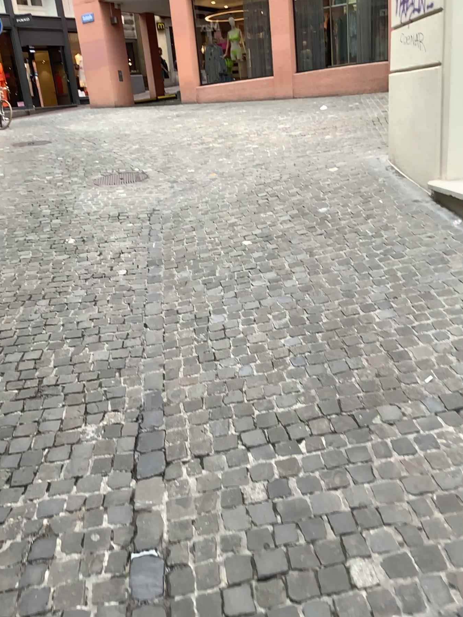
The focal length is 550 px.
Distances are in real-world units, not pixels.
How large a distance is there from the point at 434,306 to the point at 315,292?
71 cm

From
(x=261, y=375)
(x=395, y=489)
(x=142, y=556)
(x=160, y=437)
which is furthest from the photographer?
(x=261, y=375)

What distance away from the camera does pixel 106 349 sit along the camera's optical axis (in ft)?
10.4

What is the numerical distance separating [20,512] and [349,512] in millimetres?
1194

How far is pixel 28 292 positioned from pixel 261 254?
173 cm

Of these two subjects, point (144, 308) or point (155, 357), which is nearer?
point (155, 357)

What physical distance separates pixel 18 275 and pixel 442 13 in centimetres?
385

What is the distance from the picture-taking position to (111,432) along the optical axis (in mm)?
2457

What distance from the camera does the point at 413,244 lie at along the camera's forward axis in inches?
153

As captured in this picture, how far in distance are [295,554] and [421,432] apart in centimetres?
77

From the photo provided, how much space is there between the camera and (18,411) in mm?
2654

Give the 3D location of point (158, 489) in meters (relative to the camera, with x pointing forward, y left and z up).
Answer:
(2.10, 0.28, -0.69)

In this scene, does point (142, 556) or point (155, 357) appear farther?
point (155, 357)

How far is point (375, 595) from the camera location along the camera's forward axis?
159 centimetres

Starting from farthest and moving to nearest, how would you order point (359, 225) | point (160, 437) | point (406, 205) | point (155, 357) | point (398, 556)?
point (406, 205), point (359, 225), point (155, 357), point (160, 437), point (398, 556)

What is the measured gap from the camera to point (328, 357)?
9.13 feet

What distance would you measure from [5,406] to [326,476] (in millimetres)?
1606

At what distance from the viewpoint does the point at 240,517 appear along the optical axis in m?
1.92

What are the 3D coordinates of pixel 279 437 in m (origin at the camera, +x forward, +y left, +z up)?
(2.28, -0.20, -0.54)

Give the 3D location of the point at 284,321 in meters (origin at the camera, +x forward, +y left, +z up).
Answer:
(3.17, -0.31, -0.07)

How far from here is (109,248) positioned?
4760 mm

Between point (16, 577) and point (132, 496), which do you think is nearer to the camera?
point (16, 577)

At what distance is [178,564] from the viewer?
1788mm
